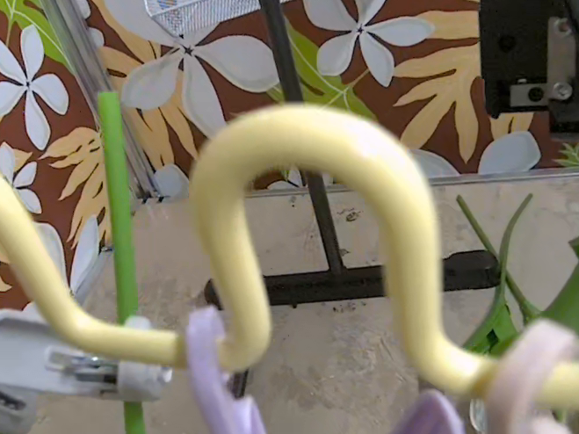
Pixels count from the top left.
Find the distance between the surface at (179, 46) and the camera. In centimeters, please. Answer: about 79.4 centimeters
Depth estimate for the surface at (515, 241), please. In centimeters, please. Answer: about 65.2 centimeters
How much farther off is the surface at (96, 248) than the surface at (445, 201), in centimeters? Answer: about 12.5 centimeters
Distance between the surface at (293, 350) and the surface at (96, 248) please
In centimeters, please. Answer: about 38.5 centimeters
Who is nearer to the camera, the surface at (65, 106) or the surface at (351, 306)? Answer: the surface at (351, 306)
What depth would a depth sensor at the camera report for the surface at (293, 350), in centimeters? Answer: about 60.9 centimeters
